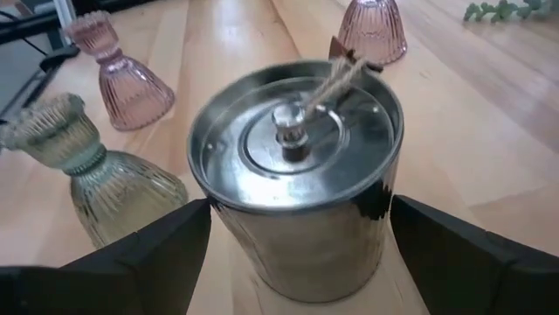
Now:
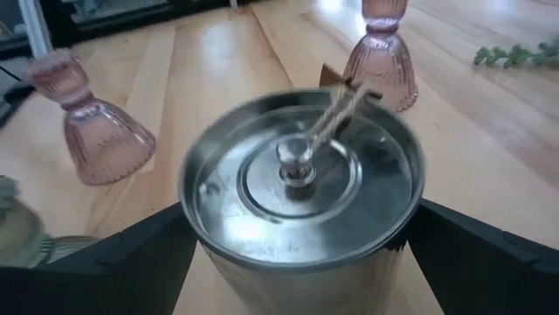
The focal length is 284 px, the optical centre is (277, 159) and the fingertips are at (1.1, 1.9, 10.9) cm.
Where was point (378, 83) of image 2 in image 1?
[370, 41]
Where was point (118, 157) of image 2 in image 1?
[144, 107]
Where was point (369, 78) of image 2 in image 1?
[362, 37]
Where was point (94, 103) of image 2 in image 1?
[123, 60]
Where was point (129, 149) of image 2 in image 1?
[153, 100]
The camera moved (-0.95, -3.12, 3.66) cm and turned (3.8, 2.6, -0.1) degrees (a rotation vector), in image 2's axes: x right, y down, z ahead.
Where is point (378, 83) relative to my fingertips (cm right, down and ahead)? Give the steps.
In image 1: (370, 41)
Lens distortion: small
Without the rotation = (370, 41) rotated by (-3.8, -2.6, 0.1) degrees = (354, 64)
Parallax in x = 354 − 378 = -24 px
Pixels from centre = 354 − 277 = 77 px
Depth = (focal length × move right − pixels from centre × move ahead) / parallax = (284 × (-0.95) − 77 × 3.66) / (-24) = (-269.8 − 281.82) / (-24) = -551.62 / (-24) = 23.0 cm
Right of the camera = (x − centre x) × depth / focal length = (378 − 277) × 23.0 / 284 = 8.2 cm
Down from the camera = (y − centre y) × depth / focal length = (83 − 159) × 23.0 / 284 = -6.2 cm
Offset = (right, down, depth) − fingertips = (8.2, -6.2, 23.0) − (1.1, 1.9, 10.9) = (7.1, -8.1, 12.1) cm
Between the fingers? no
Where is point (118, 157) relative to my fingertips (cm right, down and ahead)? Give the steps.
In image 1: (144, 107)
Lens distortion: small
Without the rotation = (144, 107) rotated by (-3.8, -2.6, 0.1) degrees = (129, 125)
Parallax in y = 125 − 157 = -32 px
Pixels from centre = 125 − 159 = -34 px
Depth = (focal length × move down − pixels from centre × move ahead) / parallax = (284 × (-3.12) − (-34) × 3.66) / (-32) = (-886.08 − (-124.44)) / (-32) = -761.64 / (-32) = 23.8 cm
Right of the camera = (x − centre x) × depth / focal length = (118 − 277) × 23.8 / 284 = -13.3 cm
Down from the camera = (y − centre y) × depth / focal length = (157 − 159) × 23.8 / 284 = -0.2 cm
Offset = (right, down, depth) − fingertips = (-13.3, -0.2, 23.8) − (1.1, 1.9, 10.9) = (-14.4, -2.1, 12.9) cm
Between the fingers? no
